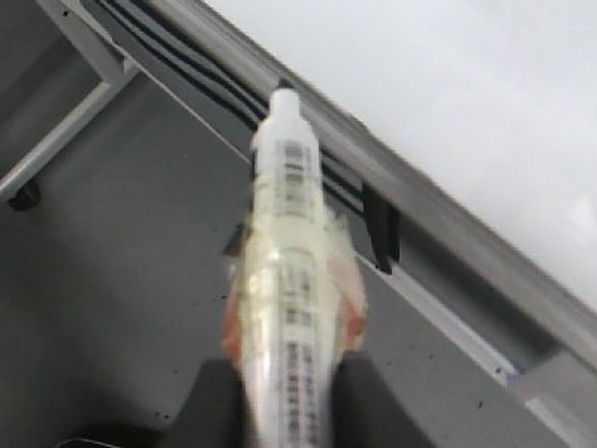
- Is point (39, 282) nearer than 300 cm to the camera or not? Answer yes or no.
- Yes.
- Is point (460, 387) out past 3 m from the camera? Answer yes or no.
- No.
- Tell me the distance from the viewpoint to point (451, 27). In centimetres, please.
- Estimated at 23.9 cm.
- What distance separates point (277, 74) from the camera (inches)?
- The depth is 12.1 in.
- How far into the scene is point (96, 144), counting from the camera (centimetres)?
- 124.8 cm from the camera.
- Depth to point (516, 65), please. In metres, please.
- 0.230 m, roughly.
